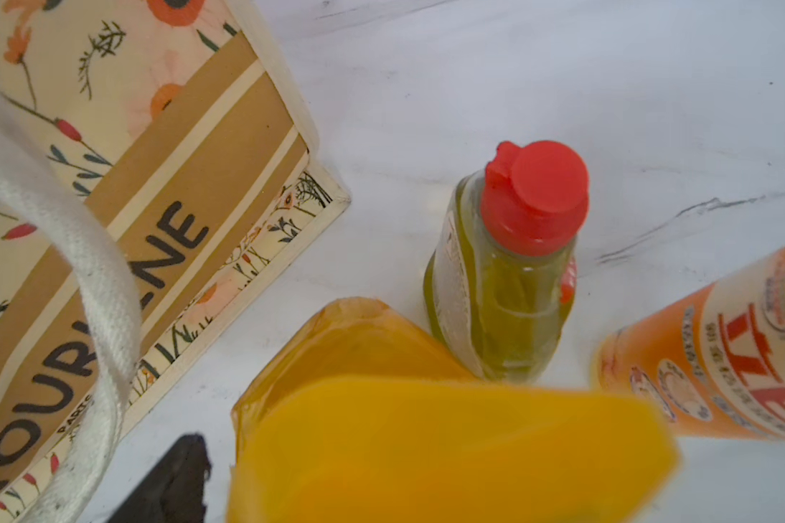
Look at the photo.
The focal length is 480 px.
How far is it, along the gripper's heading, from the fingertips to the olive-green bottle seen at [506, 270]? Tell me briefly.
Roughly 68 millimetres.

The olive-green bottle seen at [506, 270], left of the hand or right of it? Tell me briefly.
Right, as far as I can tell.

